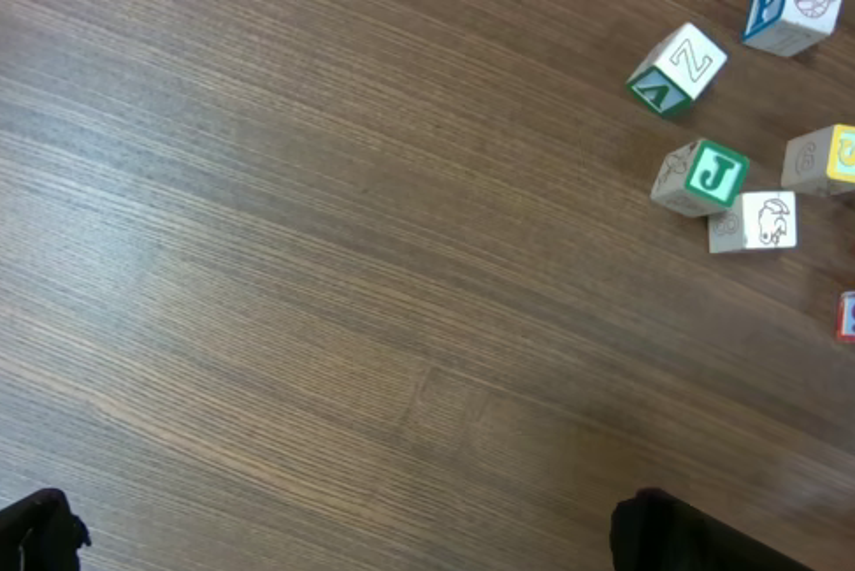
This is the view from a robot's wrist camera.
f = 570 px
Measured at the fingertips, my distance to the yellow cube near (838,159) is 36.4 cm.
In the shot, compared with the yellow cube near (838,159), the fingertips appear lower.
